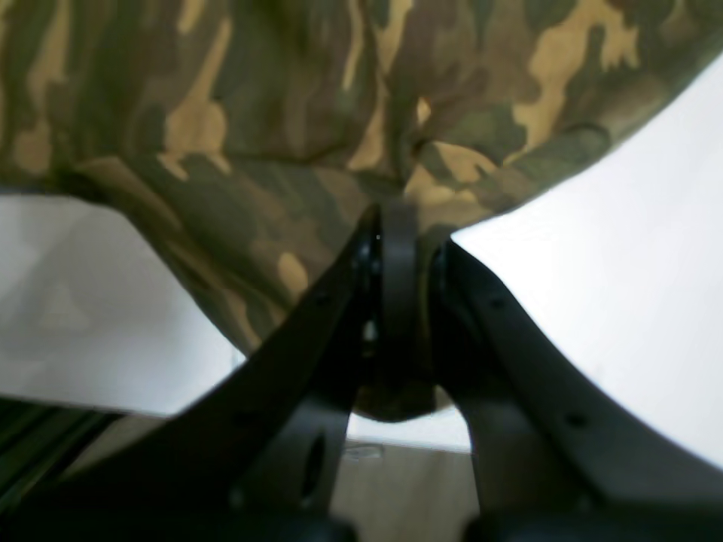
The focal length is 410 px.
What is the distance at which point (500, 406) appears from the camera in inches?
2.58

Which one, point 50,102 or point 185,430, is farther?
point 50,102

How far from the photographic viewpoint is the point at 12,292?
0.217m

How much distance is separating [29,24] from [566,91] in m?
0.209

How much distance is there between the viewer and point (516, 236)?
17.8cm

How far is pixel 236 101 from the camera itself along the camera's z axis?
17.0 cm

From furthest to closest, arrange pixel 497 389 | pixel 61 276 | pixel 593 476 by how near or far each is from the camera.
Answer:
pixel 61 276
pixel 497 389
pixel 593 476

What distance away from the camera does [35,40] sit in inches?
6.75

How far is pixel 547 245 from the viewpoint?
17.8cm

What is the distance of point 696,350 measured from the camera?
186mm

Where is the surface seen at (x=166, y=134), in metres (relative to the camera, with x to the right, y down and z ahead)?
(-0.078, -0.055, 0.176)

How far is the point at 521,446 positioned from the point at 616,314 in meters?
0.159

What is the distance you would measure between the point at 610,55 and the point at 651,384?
0.518 ft

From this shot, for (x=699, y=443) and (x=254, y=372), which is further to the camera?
(x=699, y=443)

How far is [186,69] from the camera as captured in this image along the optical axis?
0.168m

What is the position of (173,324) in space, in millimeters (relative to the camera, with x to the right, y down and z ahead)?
(-91, 26, 214)

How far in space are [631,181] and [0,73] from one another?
0.851 feet

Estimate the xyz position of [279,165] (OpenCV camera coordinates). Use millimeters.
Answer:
(-33, -43, 173)

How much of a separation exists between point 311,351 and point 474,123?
127mm

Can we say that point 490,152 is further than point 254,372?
Yes

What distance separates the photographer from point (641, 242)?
0.566 feet

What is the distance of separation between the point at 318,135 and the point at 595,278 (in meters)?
0.138

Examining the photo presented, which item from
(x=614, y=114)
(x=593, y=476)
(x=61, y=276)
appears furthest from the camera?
(x=61, y=276)
